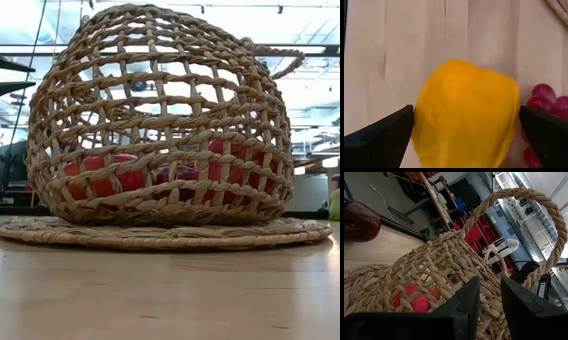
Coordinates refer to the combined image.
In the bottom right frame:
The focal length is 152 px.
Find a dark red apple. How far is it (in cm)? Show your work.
Position in the image: (353, 221)
Opposite edges: (354, 201), (354, 241)
Size in pixels = 241 - 201 = 40 px
Real size: about 7.2 cm
Distance = focal length * real size / size in pixels = 152 * 7.2 / 40 = 27.4 cm
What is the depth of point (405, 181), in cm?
304.6
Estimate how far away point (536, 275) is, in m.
0.18
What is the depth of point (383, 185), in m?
2.37
